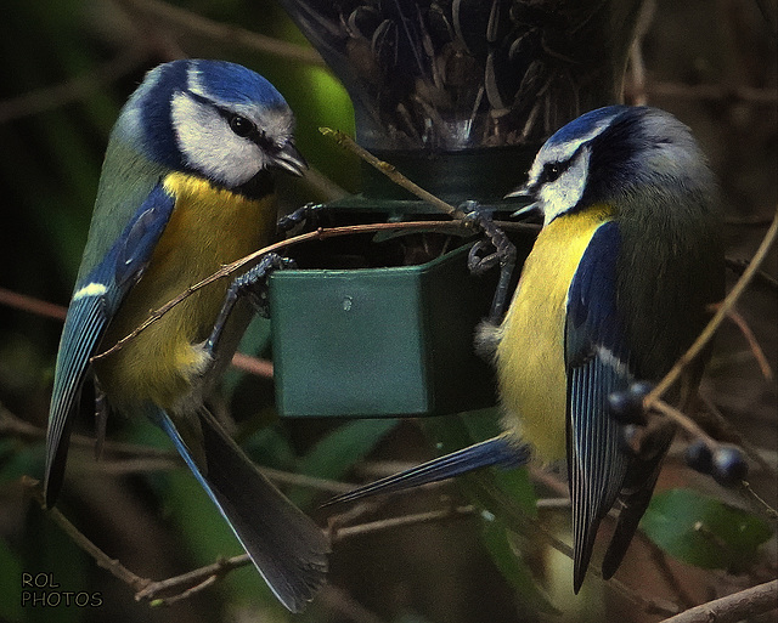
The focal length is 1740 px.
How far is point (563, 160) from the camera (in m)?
0.323
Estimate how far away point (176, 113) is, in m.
0.348
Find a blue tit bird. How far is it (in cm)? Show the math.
Pixel: (167, 249)
Edge pixels: (172, 64), (283, 604)
Size in the image = sqrt((283 - 172)^2 + (604 - 64)^2) = 551 px
Real size: about 10.9 cm
Distance from the camera = focal length * real size / size in the image = 1740 * 10.9 / 551 = 34.4 cm
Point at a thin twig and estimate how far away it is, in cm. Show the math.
Pixel: (266, 250)
Edge pixels: (91, 360), (449, 221)
Size in the image = sqrt((449 - 91)^2 + (360 - 221)^2) = 384 px
Real size: about 6.6 cm
Distance from the camera = focal length * real size / size in the image = 1740 * 6.6 / 384 = 29.9 cm
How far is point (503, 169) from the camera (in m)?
0.346
